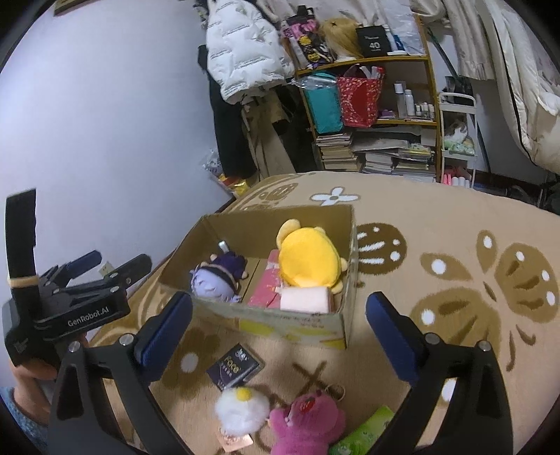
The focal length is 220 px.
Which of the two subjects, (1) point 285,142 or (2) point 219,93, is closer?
(2) point 219,93

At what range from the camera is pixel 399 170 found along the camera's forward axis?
101.3 cm

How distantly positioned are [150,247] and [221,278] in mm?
1039

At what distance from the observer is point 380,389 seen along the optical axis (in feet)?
0.573

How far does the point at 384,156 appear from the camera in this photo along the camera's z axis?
100.9 centimetres

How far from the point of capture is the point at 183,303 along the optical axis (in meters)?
0.096

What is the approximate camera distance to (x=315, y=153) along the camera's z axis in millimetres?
1207

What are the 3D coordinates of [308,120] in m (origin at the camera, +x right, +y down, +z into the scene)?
(0.176, -0.675, 1.182)

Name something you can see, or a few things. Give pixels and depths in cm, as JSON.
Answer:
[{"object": "box", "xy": [298, 326], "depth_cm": 19.8}]

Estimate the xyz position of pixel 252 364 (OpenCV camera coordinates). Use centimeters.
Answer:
(-3.4, 16.4, 23.1)

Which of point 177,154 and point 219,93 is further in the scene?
point 177,154

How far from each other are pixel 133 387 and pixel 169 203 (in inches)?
50.78

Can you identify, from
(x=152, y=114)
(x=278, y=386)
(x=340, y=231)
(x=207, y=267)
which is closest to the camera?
(x=278, y=386)

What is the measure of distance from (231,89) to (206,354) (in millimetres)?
933

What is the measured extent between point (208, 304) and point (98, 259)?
0.518 ft

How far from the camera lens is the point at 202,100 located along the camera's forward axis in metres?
1.137

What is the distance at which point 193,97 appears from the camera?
1.087 m

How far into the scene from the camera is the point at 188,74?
3.312 feet
